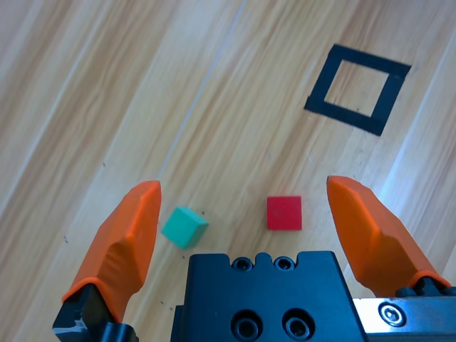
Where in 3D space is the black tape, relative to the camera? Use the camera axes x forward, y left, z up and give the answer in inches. [14.0, -7.4, 2.5]
